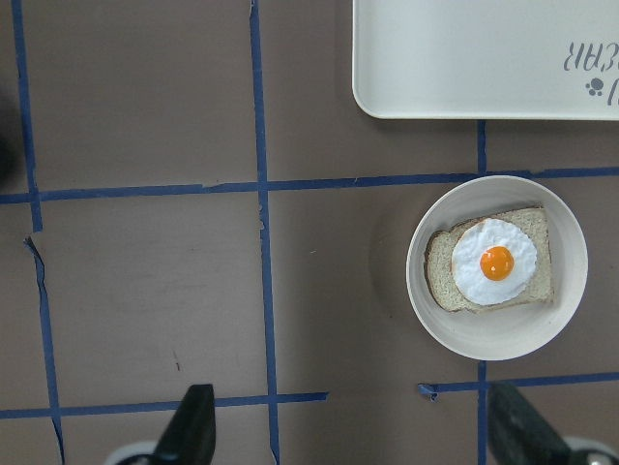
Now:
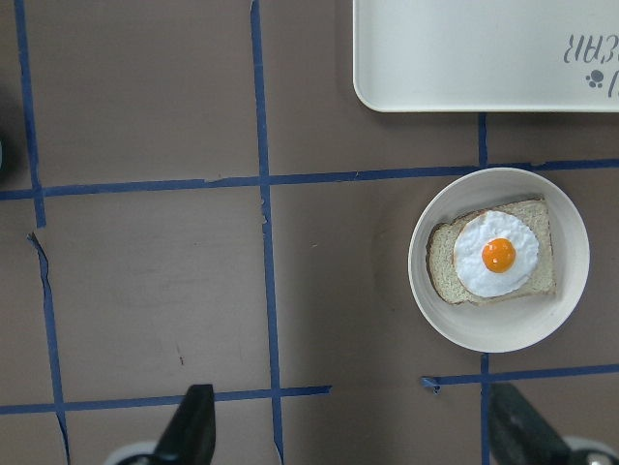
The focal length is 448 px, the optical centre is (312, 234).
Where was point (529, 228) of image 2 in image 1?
[528, 236]
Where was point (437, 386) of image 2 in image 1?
[434, 393]
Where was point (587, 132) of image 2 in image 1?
[586, 140]
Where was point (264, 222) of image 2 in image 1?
[262, 228]
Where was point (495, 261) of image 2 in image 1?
[493, 269]
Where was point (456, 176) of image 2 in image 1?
[455, 184]
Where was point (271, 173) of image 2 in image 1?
[269, 179]
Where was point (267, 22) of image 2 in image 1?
[266, 28]
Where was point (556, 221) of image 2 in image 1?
[555, 229]
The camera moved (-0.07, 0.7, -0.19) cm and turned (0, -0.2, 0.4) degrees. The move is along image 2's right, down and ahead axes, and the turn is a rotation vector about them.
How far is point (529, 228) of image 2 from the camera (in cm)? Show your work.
Same point in image 1: (528, 236)
Lens distortion: small
Without the rotation = (528, 236) rotated by (0, 0.2, -0.4) degrees = (530, 234)
Shift in y = 234 − 228 = 6 px, too small to triangulate
Depth ≈ 47.7 cm
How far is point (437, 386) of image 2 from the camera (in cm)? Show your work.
Same point in image 1: (434, 393)
Lens distortion: small
Without the rotation = (434, 393) rotated by (0, 0.2, -0.4) degrees = (437, 392)
Shift in y = 392 − 386 = 6 px, too small to triangulate
Depth ≈ 51.3 cm
